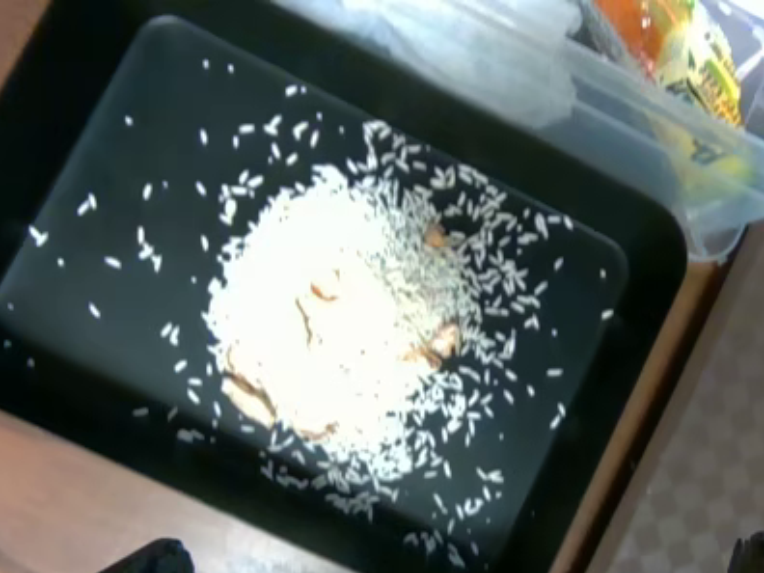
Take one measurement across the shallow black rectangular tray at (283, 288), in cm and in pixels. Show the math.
Actual size: about 19.5 cm
Endpoints: (189, 493), (388, 64)
Size in pixels = sqrt((388 - 189)^2 + (493 - 64)^2) = 473 px
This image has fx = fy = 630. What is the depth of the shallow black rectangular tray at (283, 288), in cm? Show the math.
Distance = focal length * actual size / size in pixels = 630 * 19.5 / 473 = 26.0 cm
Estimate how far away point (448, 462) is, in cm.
28.5
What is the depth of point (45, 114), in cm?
25.3
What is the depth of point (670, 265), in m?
0.267
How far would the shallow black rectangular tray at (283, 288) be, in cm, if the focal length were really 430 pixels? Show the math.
Distance = focal length * actual size / size in pixels = 430 * 19.5 / 473 = 17.7 cm
